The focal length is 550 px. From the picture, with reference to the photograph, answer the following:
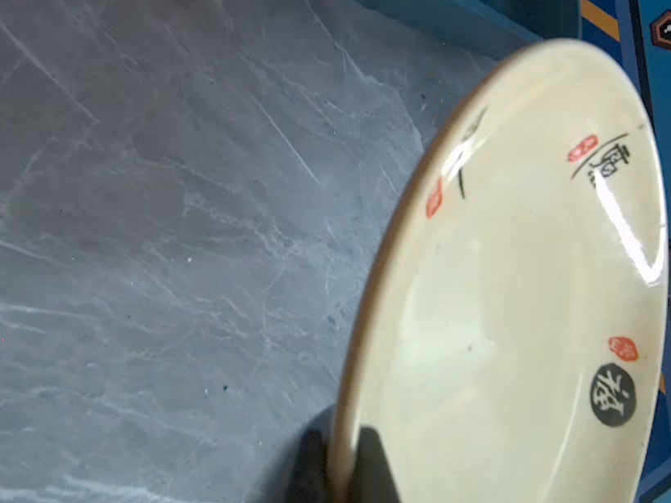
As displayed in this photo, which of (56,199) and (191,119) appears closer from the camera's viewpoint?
(56,199)

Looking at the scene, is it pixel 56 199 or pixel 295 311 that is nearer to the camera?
pixel 56 199

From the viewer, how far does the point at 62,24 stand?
19.2 centimetres

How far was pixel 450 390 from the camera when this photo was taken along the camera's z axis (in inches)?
5.24

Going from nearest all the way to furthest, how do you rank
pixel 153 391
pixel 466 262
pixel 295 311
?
pixel 466 262 → pixel 153 391 → pixel 295 311

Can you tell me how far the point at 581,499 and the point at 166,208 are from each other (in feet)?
0.565

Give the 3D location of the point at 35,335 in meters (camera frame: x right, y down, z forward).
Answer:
(-0.100, 0.024, 0.192)

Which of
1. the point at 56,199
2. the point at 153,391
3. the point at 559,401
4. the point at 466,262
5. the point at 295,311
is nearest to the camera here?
the point at 466,262

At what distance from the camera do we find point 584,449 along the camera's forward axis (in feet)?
0.568

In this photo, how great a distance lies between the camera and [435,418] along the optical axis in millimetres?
130

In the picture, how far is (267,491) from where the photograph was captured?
0.274 metres

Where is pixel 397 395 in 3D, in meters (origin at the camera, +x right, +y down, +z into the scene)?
(0.013, 0.026, 0.120)

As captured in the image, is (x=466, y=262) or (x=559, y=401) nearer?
(x=466, y=262)

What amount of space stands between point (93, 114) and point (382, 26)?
0.210 metres

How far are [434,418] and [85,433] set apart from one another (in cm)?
13.6

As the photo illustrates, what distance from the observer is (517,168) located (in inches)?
5.23

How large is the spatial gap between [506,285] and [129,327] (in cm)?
14.4

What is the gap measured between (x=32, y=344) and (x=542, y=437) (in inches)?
6.38

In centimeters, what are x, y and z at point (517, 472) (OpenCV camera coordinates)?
(4.8, 5.3, 15.7)

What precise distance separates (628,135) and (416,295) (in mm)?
83

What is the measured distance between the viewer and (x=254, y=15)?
0.261m

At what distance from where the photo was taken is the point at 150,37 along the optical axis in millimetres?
219

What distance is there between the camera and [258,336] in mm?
267
